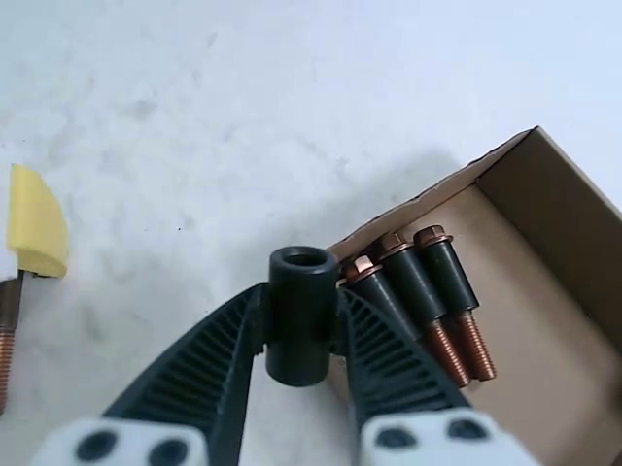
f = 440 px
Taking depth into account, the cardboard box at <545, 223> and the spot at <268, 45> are nineteen centimetres apart.
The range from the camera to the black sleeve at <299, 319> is twelve centimetres.
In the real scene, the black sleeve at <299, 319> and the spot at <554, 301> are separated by eighteen centimetres, point to point.
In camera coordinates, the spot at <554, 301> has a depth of twenty-four centimetres.
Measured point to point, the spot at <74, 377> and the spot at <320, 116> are eighteen centimetres apart.
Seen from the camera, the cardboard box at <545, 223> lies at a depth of twenty-four centimetres.
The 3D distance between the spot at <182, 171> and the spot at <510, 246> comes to eighteen centimetres.
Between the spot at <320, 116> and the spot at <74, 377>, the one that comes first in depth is the spot at <74, 377>.
